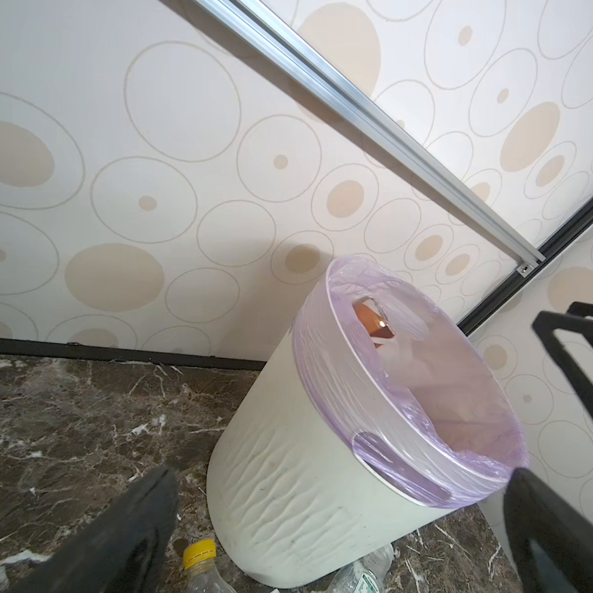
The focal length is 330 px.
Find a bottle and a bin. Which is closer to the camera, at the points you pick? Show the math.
Bottle: pixel (193, 561), depth ~ 32.2 cm
Bin: pixel (368, 439), depth ~ 24.9 cm
Comparison: 24.9 < 32.2
Answer: bin
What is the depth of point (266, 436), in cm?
32.1
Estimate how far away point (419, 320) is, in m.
0.470
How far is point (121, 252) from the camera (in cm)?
40.2
